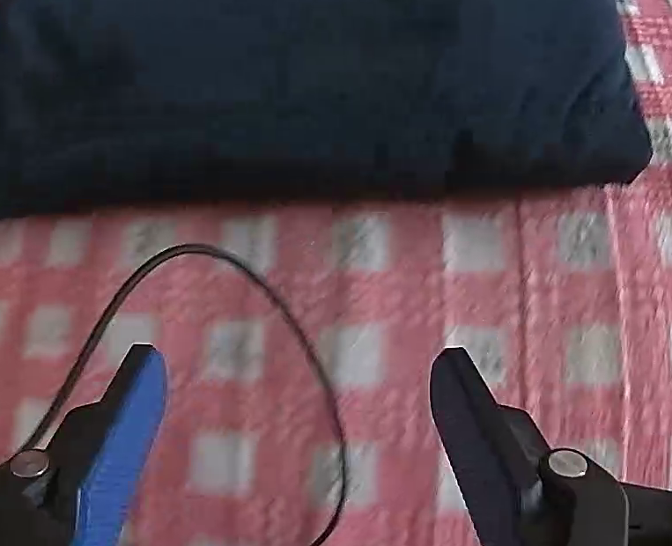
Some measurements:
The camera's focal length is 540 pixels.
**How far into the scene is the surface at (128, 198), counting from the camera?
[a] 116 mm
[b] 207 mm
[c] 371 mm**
c

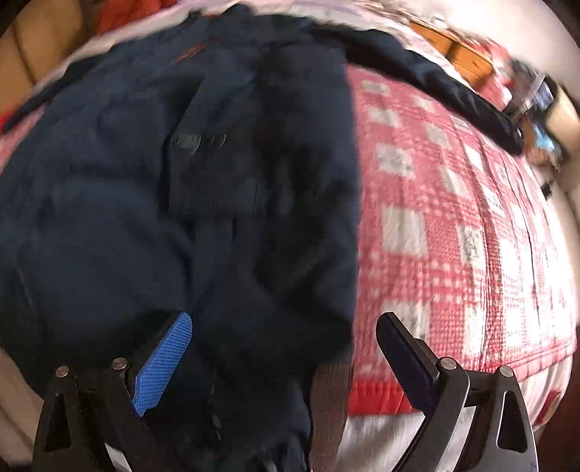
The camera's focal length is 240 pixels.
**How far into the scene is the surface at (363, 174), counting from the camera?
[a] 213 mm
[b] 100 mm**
a

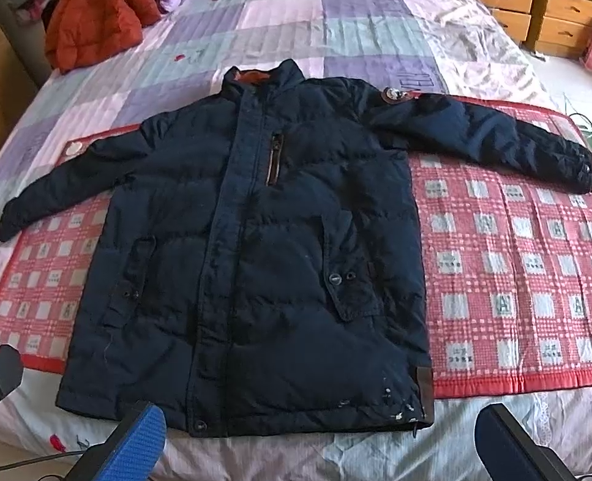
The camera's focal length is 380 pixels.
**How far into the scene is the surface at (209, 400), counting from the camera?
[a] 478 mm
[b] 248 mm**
a

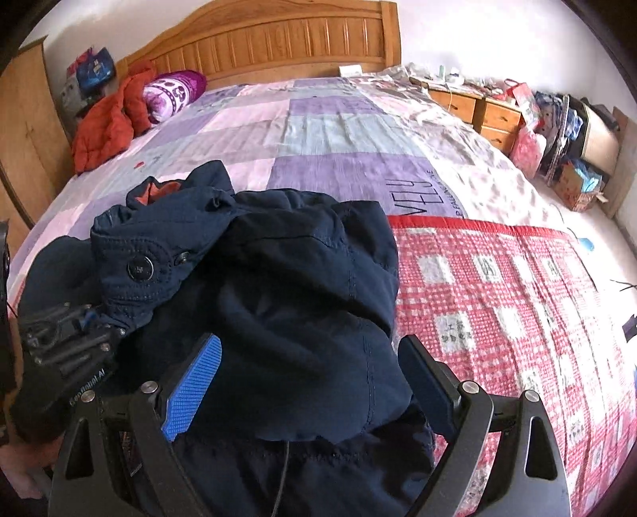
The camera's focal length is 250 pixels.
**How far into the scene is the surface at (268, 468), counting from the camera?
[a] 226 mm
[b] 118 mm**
b

